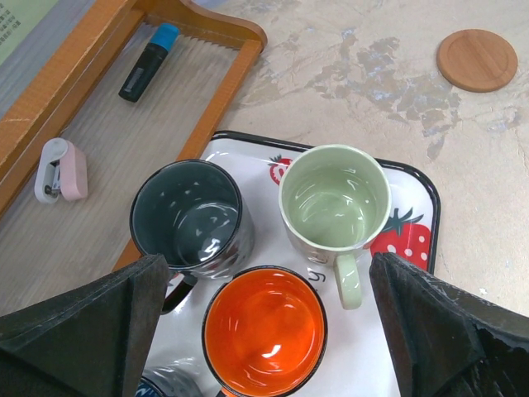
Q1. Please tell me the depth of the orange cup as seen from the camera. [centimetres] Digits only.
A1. 32.4

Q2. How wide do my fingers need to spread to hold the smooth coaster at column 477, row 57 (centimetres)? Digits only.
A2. 9.1

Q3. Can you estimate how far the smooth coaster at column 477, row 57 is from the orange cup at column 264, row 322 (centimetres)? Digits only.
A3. 38.2

